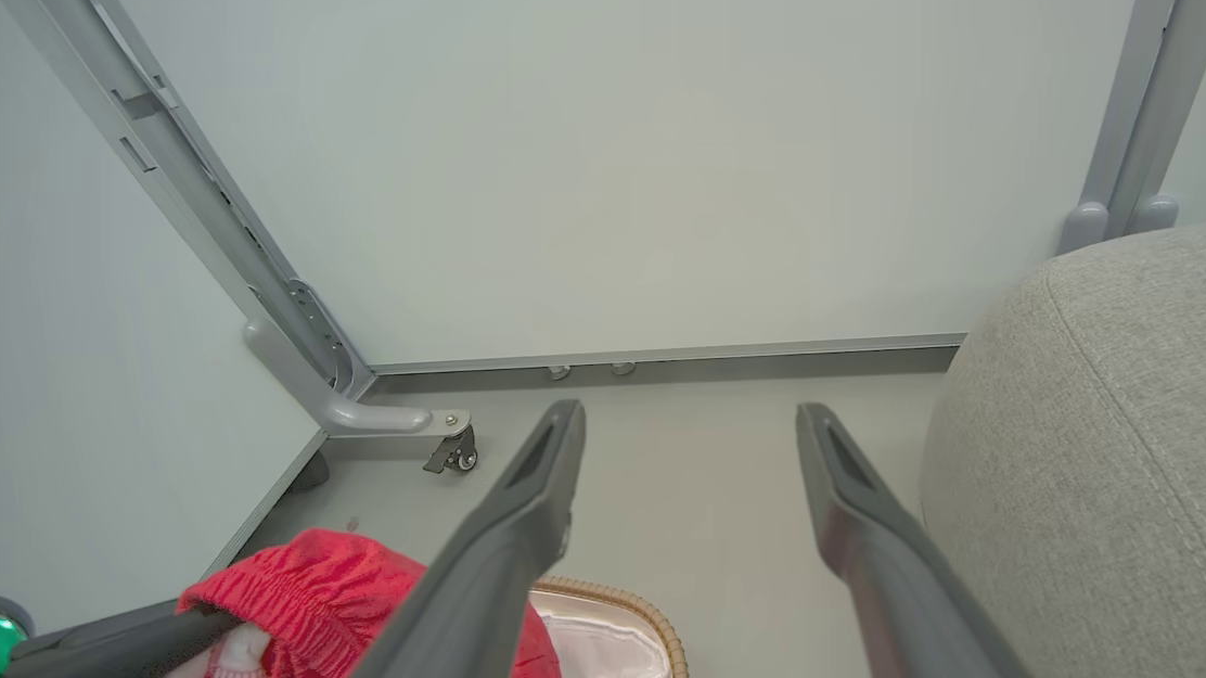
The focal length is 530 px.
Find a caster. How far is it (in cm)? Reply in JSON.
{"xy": [449, 450], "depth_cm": 68.2}
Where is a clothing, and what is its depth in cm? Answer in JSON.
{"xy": [302, 613], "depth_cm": 19.7}
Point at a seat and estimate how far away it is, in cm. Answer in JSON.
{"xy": [1169, 471], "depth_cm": 19.6}
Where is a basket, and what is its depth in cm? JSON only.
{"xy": [628, 608], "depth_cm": 38.4}
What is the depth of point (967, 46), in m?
0.45
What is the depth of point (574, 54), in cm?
49.2
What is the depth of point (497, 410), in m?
0.80
